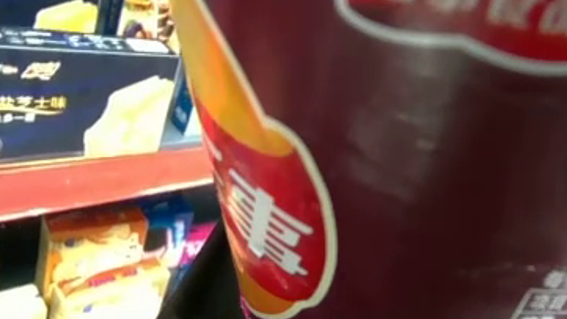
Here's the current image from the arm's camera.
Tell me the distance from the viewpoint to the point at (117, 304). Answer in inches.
I'd say 27.1 inches.
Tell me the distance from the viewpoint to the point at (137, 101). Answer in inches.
I'd say 18.5 inches.
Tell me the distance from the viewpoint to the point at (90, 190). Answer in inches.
I'd say 18.9 inches.
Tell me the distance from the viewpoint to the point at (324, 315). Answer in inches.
I'd say 2.4 inches.
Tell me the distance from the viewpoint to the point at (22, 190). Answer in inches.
I'd say 17.5 inches.
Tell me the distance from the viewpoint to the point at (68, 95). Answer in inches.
I'd say 17.0 inches.
